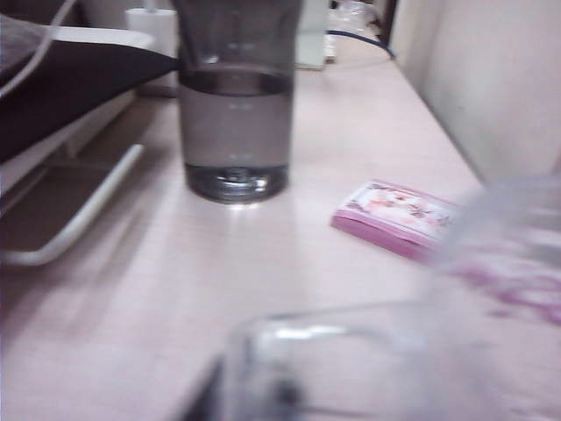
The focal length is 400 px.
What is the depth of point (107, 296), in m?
0.179
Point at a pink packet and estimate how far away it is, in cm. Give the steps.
Location: (394, 215)
Edges: (348, 198), (438, 234)
Size in the image = √((438 − 348)² + (234 − 198)²) = 97 px
Real size ≈ 5.5 cm
Distance from the camera = focal length × real size ÷ size in the image = 400 × 5.5 ÷ 97 = 22.7 cm
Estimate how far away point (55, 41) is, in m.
0.289
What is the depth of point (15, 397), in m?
0.138
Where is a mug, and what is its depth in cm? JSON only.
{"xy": [368, 359], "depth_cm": 15.3}
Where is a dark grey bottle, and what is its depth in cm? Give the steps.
Location: (235, 113)
Edges: (179, 102), (293, 102)
Size in the image = 293 − 179 = 114 px
Real size ≈ 6.5 cm
Distance from the camera = focal length × real size ÷ size in the image = 400 × 6.5 ÷ 114 = 22.8 cm
